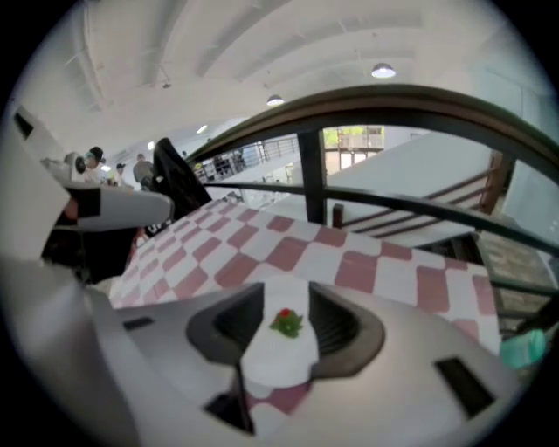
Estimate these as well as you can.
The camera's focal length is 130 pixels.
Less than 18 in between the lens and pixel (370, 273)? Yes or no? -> yes
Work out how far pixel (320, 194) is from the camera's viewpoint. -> 13.6 in
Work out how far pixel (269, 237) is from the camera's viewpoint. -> 12.4 in
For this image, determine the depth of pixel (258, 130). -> 13.1 in
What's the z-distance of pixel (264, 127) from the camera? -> 12.4 in
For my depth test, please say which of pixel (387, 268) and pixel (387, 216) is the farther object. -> pixel (387, 216)
